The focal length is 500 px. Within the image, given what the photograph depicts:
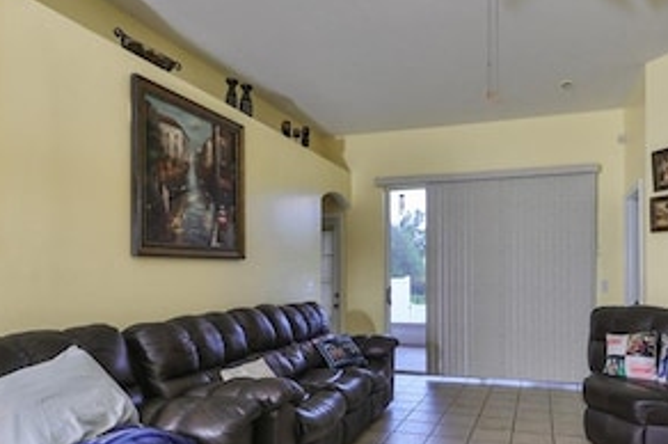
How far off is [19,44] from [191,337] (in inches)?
68.0

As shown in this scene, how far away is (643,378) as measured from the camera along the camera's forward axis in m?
3.20

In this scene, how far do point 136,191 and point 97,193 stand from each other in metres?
0.26

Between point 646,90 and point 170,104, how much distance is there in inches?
147

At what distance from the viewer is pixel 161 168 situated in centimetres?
348

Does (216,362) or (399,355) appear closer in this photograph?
(216,362)

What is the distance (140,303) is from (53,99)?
4.10 feet

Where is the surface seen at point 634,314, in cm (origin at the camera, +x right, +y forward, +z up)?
(236, 356, -74)

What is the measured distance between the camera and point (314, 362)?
4.04 m

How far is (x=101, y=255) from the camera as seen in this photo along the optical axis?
3.05m

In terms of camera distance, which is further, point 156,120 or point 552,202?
point 552,202

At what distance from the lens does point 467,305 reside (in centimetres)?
561

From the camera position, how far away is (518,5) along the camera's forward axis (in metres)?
3.26

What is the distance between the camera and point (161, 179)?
3479 mm

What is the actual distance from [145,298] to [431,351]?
350 centimetres

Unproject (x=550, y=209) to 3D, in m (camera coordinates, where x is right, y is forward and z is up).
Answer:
(2.45, 5.34, 0.10)

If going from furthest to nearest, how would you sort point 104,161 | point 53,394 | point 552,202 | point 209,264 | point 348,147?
point 348,147
point 552,202
point 209,264
point 104,161
point 53,394

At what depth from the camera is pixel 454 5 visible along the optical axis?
10.9 ft

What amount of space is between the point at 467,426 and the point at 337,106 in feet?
11.4

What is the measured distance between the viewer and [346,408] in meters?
3.19

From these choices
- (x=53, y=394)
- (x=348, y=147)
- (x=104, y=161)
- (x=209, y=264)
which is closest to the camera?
(x=53, y=394)

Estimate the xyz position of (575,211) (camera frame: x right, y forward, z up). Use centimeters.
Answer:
(268, 522, 8)
